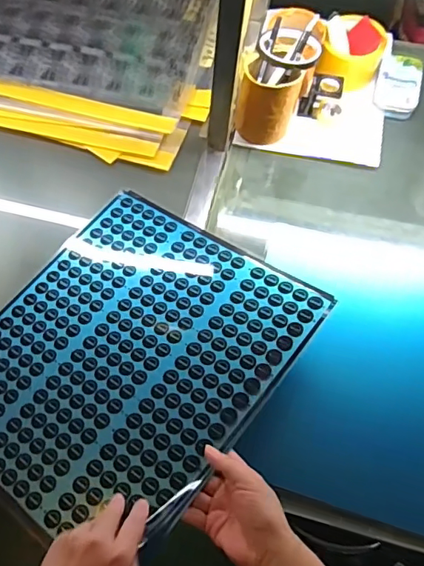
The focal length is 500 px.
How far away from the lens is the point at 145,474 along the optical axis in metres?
0.49

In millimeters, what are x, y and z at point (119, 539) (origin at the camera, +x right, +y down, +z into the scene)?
(-78, 215, 388)

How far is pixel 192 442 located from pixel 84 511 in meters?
0.13

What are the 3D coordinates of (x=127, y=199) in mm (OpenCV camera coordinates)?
(-125, -117, 725)

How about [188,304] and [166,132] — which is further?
[166,132]

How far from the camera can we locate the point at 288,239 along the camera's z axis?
2.335ft

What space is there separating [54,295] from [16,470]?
0.751 ft

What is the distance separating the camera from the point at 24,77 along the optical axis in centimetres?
82.3

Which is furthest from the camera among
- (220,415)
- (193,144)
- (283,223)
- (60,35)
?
(60,35)

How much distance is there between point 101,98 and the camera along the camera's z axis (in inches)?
32.13

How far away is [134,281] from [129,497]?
10.80 inches

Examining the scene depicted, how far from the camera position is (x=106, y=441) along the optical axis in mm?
518

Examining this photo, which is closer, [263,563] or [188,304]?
[263,563]

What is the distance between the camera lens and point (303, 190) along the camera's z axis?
76.7 centimetres

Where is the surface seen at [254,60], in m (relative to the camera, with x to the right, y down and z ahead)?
(0.054, -0.306, 0.746)

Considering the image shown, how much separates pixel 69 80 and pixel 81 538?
2.329 feet

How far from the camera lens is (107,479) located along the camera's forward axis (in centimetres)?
49.2

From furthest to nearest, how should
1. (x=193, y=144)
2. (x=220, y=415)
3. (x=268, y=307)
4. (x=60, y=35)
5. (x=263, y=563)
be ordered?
(x=60, y=35) > (x=193, y=144) > (x=268, y=307) > (x=220, y=415) > (x=263, y=563)

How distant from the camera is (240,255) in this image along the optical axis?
657mm

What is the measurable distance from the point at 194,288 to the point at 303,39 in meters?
0.37

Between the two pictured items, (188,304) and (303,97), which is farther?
(303,97)

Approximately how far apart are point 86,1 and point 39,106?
259 mm

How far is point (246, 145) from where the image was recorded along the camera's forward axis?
0.80 m
